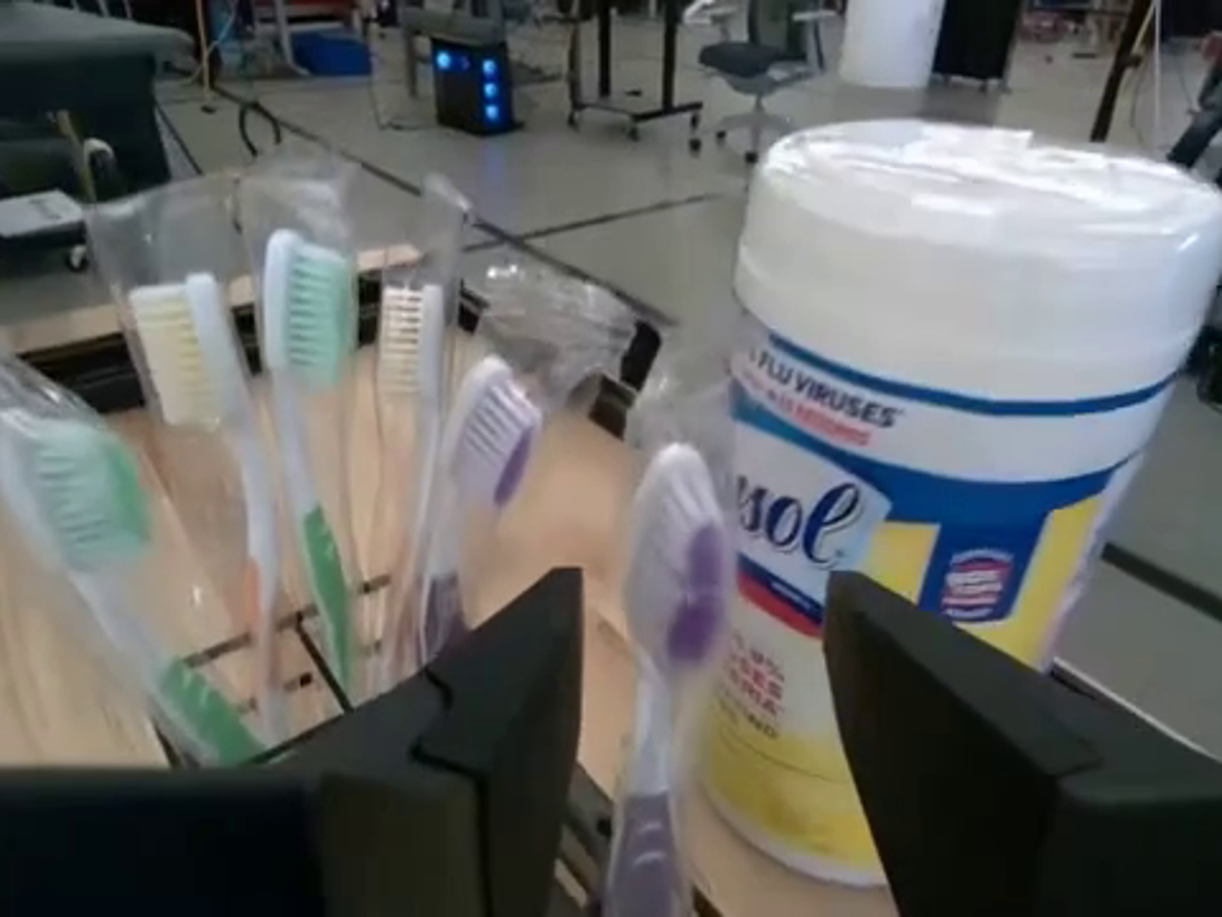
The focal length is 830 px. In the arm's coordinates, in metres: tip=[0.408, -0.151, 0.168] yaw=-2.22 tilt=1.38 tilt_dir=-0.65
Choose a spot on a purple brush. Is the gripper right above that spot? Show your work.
Purple brush: at (678, 574)
Spot straight below the gripper: (684, 885)
Error right in the picture ≈ -0.003 m
Error up in the picture ≈ 0.005 m
Picture right, in the arm's axes = (cos(yaw), sin(yaw)) = (cos(-2.22), sin(-2.22)) = (-0.605, -0.797)
Picture up, in the arm's axes = (-sin(yaw), cos(yaw)) = (0.797, -0.605)
Move = error right · picture right + error up · picture up = -0.003 · (-0.605, -0.797) + 0.005 · (0.797, -0.605) = (0.006, -0.001) m
Target = tip + move = (0.408, -0.151) + (0.006, -0.001) = (0.414, -0.152) m
Length of the move = √(0.006² + (-0.001)²) = 0.006 m
Lined up (within 0.02 m)? 0.006 < 0.02, so yes
